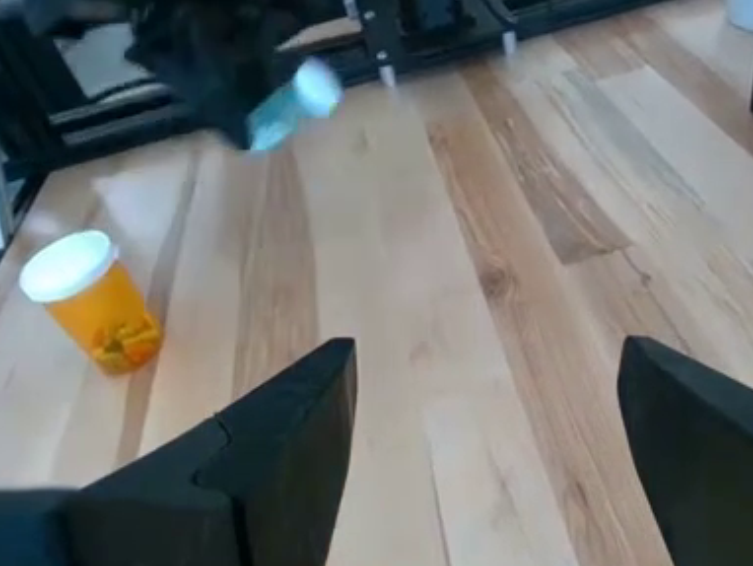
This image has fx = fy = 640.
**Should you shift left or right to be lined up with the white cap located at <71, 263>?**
Left.

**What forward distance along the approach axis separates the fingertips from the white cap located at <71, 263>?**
19.3 cm.

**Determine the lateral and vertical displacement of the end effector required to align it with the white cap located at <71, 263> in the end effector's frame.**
18.8 cm to the left and 5.7 cm down.

